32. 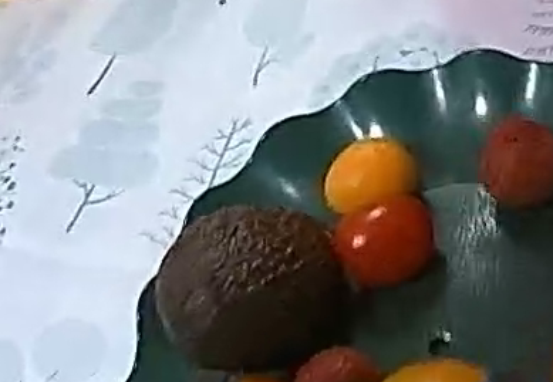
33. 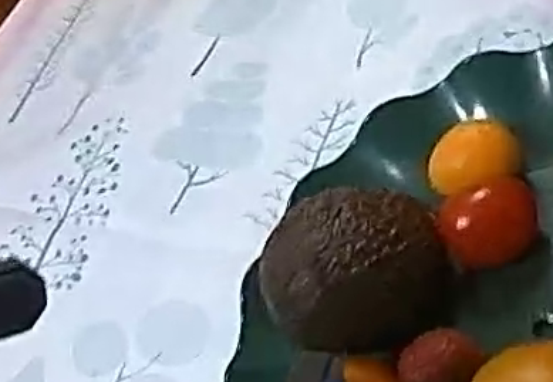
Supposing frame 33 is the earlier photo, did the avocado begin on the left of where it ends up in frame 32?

No.

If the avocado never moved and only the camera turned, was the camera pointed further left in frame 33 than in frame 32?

Yes.

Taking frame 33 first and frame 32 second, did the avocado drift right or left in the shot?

Left.

